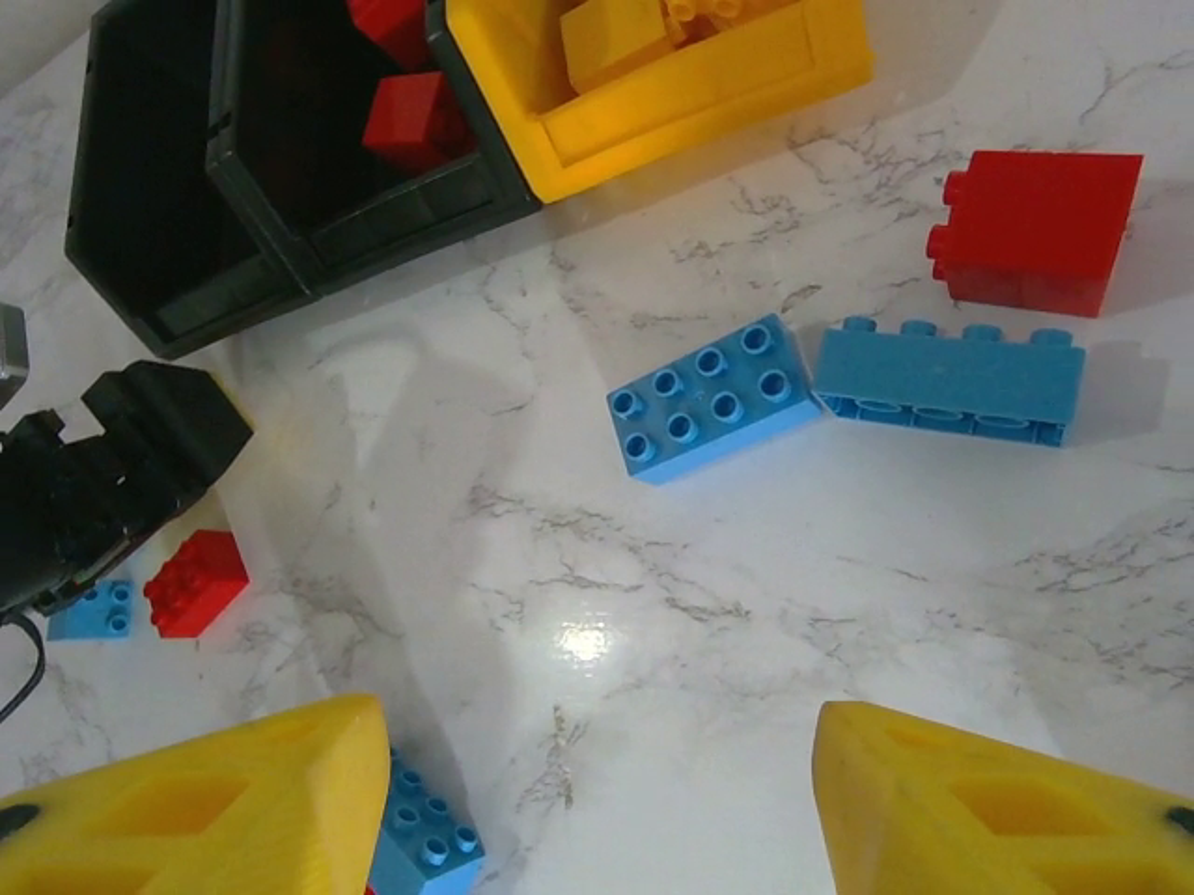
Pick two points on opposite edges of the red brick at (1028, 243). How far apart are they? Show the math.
Actual size ≈ 4.2 cm
Opposite edges: (1020, 308), (1041, 151)
Apparent size = √((1041 - 1020)² + (308 - 151)²) = 158 px
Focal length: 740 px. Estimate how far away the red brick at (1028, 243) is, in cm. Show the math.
Depth = focal length · actual size / apparent size = 740 · 4.2 / 158 = 19.7 cm
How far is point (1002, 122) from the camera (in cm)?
22.4
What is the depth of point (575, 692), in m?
0.260
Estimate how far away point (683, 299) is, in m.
0.268
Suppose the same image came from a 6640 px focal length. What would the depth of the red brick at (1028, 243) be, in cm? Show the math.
Depth = focal length · actual size / apparent size = 6640 · 4.2 / 158 = 176.5 cm
